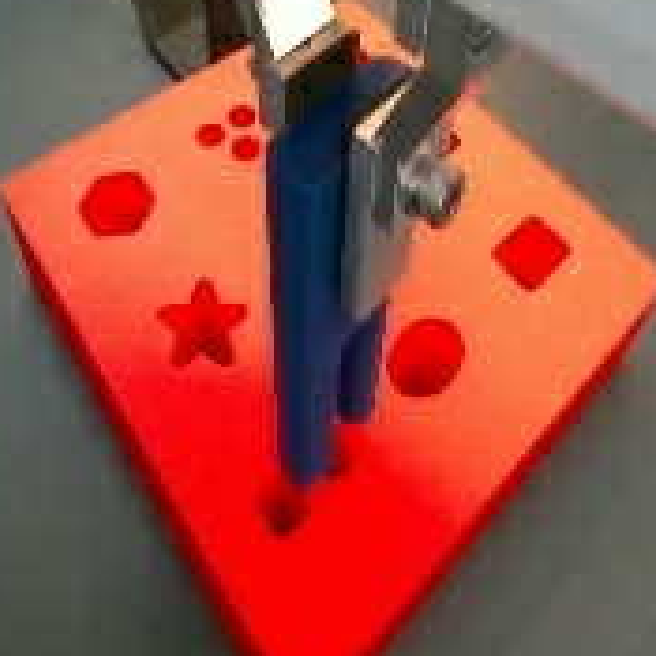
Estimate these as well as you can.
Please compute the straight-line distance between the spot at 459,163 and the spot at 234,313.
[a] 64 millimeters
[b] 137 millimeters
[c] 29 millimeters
b
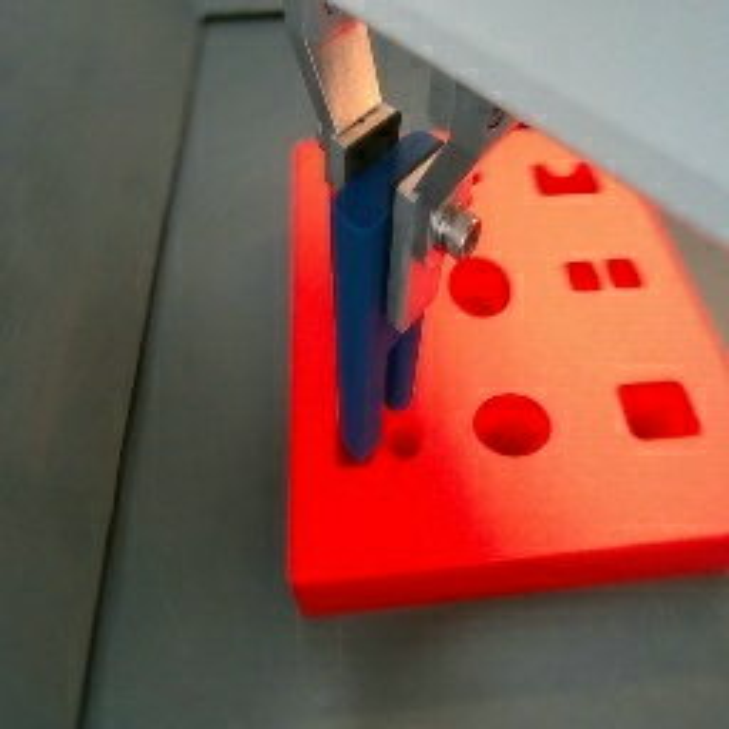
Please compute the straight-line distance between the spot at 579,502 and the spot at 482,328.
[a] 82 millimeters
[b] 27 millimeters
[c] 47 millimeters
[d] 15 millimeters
a
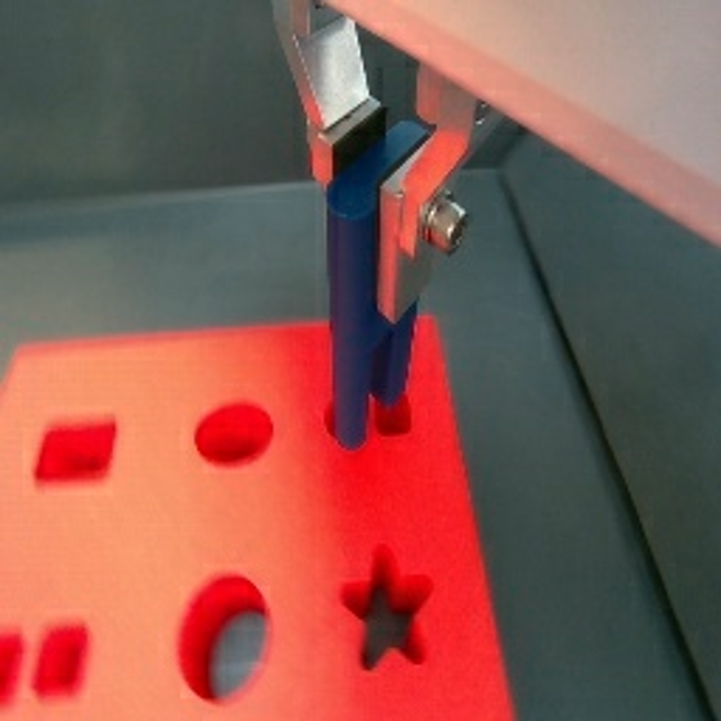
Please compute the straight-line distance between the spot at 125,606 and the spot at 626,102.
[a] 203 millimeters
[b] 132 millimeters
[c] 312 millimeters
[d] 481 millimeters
a
